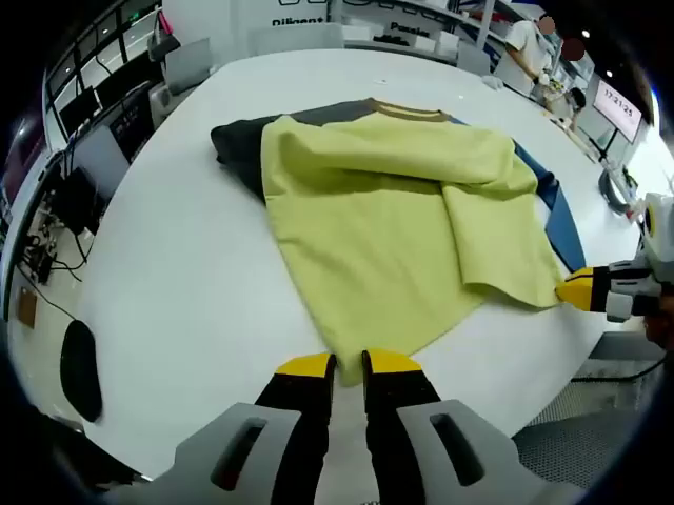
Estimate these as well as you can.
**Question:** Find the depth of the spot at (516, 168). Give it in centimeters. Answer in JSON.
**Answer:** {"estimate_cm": 20.5}

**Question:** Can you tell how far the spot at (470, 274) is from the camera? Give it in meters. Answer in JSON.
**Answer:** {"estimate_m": 0.147}

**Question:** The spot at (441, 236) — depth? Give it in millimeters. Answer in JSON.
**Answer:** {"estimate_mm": 167}

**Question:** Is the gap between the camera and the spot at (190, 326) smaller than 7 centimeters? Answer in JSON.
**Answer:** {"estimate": false}

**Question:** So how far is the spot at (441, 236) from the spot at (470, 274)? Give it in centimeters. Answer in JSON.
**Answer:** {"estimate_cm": 3.9}

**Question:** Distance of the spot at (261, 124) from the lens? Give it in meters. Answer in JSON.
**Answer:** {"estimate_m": 0.170}

